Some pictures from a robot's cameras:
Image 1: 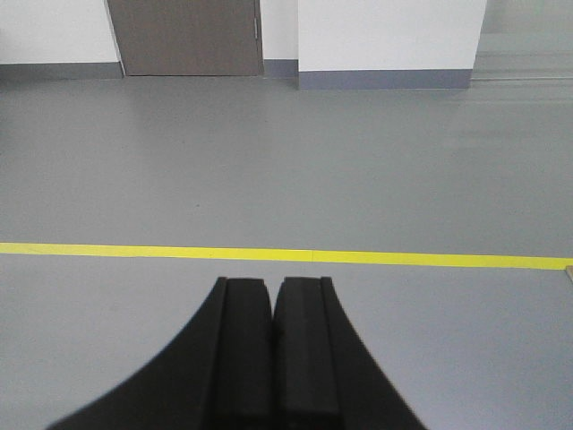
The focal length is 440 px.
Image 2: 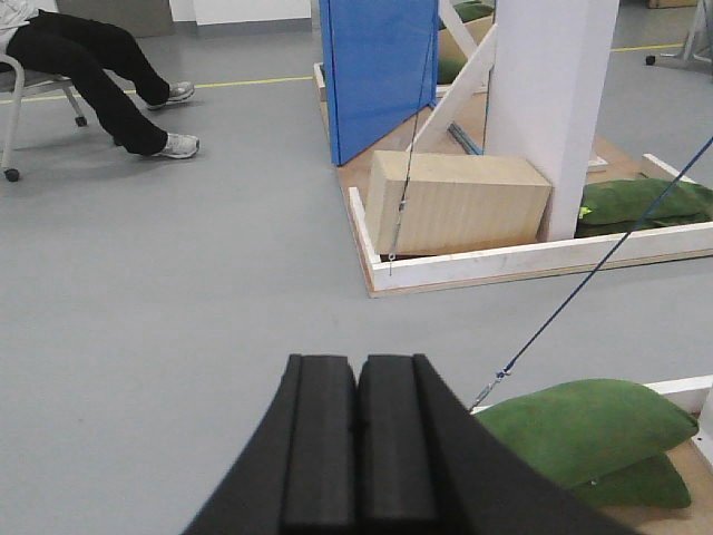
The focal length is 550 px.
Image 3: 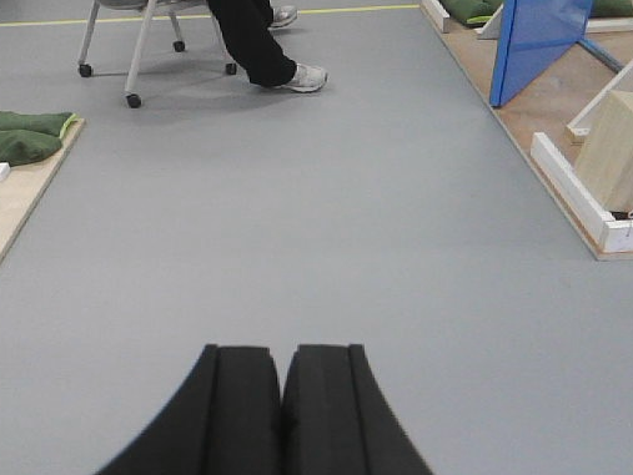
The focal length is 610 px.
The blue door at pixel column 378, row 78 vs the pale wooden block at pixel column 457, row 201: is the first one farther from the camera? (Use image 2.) Yes.
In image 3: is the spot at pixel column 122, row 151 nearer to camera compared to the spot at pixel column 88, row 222 No.
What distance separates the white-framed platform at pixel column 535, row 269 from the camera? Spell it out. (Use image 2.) One hundred sixty-one centimetres.
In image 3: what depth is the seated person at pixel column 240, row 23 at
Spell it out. Two hundred twenty-seven centimetres.
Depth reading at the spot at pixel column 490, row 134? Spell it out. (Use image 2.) Two hundred two centimetres.
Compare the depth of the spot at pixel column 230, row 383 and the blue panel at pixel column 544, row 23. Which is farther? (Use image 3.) The blue panel at pixel column 544, row 23.
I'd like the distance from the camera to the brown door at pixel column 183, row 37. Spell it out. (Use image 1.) Two hundred seventy-two centimetres.
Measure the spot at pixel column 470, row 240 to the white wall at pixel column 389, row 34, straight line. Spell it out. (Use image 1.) One hundred thirty-five centimetres.
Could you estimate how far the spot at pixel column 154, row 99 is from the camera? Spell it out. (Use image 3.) Two hundred forty-eight centimetres.
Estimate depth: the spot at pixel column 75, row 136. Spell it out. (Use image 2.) Two hundred eighty-one centimetres.
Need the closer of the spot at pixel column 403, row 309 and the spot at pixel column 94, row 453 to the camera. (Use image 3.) The spot at pixel column 94, row 453.
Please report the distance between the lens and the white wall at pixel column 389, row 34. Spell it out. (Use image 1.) Two hundred thirty-three centimetres.
